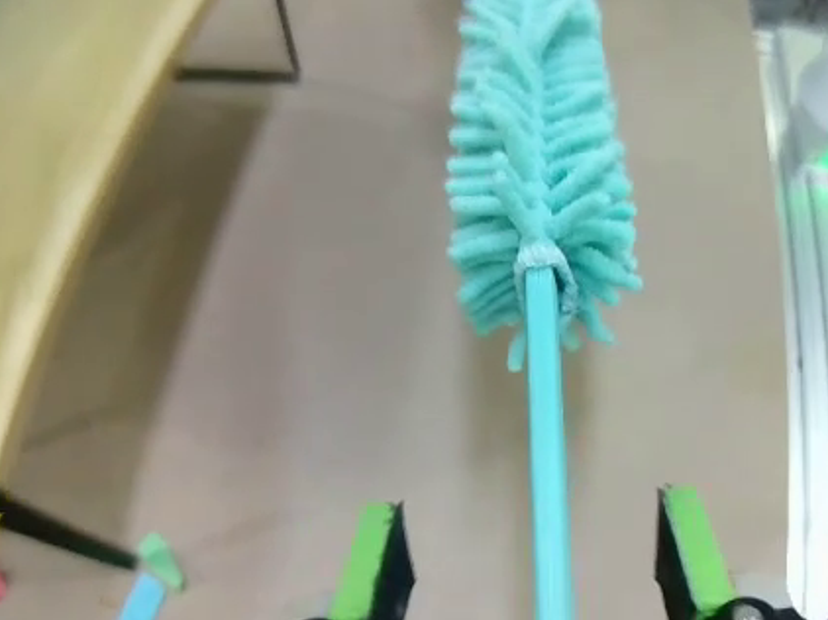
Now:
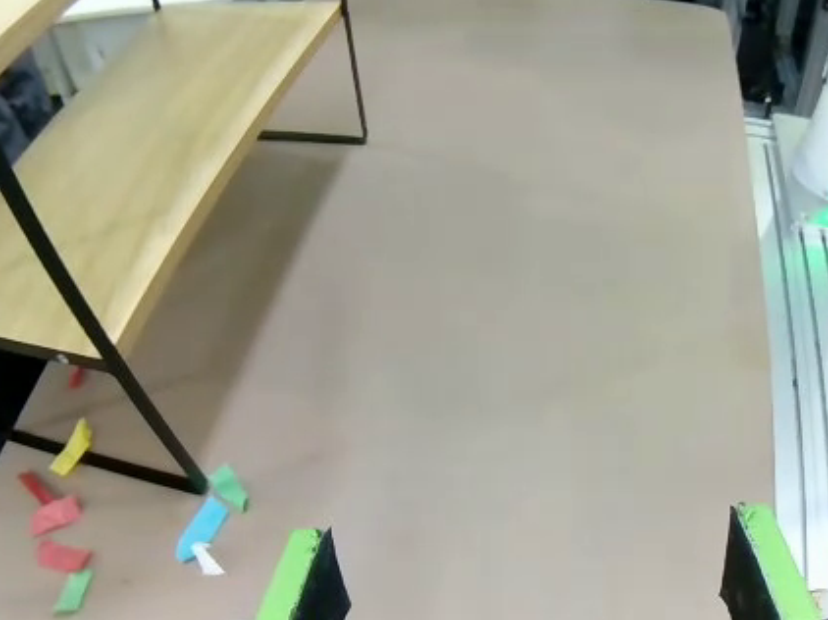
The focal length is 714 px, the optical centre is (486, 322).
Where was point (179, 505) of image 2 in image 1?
[110, 583]
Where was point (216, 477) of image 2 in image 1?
[146, 549]
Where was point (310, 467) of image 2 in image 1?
[252, 536]
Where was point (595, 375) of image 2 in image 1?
[585, 408]
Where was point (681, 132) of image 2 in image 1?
[684, 67]
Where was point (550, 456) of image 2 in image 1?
[532, 517]
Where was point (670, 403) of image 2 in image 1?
[673, 444]
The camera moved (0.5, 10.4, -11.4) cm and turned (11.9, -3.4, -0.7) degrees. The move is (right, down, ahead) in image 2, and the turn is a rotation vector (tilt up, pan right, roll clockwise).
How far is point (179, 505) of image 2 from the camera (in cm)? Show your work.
Same point in image 1: (110, 583)
Lens distortion: too large to triangulate
Estimated depth ≈ 46.4 cm
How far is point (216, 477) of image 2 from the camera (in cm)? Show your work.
Same point in image 1: (146, 549)
Lens distortion: too large to triangulate
Estimated depth ≈ 47.8 cm
